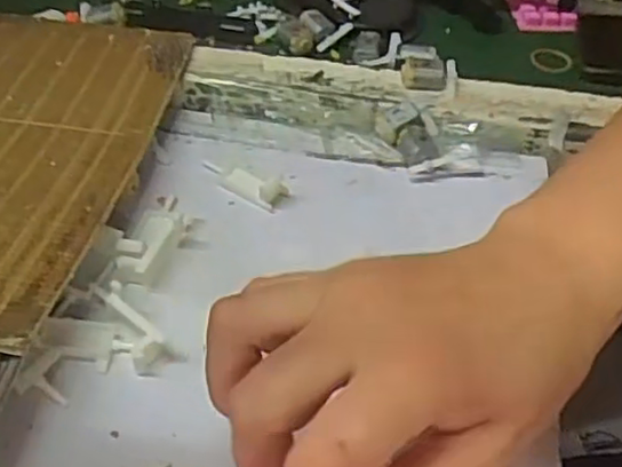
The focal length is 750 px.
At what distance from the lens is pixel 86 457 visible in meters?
0.32

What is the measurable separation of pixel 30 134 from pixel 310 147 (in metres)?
0.17

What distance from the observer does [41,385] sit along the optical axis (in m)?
0.34

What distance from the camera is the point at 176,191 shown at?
44.2cm

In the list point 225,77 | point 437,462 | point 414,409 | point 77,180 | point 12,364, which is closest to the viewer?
point 414,409

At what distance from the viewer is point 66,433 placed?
328mm

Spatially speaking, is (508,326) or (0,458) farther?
(0,458)

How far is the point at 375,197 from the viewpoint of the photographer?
17.69 inches

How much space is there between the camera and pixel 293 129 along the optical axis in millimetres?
495

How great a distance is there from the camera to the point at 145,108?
0.46 m

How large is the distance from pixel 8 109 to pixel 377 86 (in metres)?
0.23

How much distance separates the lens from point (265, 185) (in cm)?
44.3

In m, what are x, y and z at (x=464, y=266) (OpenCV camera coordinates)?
(0.051, 0.011, 0.249)

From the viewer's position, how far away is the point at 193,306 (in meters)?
0.38

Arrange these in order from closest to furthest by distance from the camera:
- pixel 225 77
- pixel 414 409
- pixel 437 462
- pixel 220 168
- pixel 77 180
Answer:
pixel 414 409, pixel 437 462, pixel 77 180, pixel 220 168, pixel 225 77

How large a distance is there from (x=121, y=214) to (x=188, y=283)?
0.219 ft

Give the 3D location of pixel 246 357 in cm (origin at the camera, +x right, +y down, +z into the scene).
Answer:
(-2.0, 3.8, 23.1)

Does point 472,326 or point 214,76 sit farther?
point 214,76

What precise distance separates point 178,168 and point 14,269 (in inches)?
5.51

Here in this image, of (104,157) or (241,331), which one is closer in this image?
(241,331)

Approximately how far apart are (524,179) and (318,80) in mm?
150

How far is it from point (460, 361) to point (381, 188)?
256 mm

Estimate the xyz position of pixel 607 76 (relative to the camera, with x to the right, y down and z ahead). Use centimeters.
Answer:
(20.9, -11.1, 53.1)
